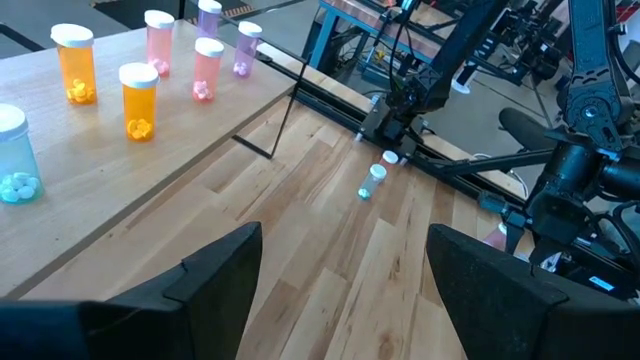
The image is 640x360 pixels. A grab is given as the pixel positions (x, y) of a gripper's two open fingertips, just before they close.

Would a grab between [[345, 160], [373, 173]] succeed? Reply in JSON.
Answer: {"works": false, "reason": "slips"}

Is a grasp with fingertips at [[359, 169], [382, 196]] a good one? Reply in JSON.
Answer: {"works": true}

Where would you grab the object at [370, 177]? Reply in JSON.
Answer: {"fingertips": [[359, 175], [383, 189]]}

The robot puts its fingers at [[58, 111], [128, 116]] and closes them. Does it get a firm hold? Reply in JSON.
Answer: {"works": false, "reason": "finger_hits_object"}

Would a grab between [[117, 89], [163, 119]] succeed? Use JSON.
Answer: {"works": true}

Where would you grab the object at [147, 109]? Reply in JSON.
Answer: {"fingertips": [[105, 101], [171, 106]]}

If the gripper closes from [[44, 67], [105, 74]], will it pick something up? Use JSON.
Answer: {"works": true}

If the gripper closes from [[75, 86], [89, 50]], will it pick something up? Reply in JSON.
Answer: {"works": true}

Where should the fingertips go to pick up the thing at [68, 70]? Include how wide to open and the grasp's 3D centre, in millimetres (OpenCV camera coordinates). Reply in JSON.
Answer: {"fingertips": [[44, 61], [107, 70]], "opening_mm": 43, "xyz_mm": [-206, -98, 270]}

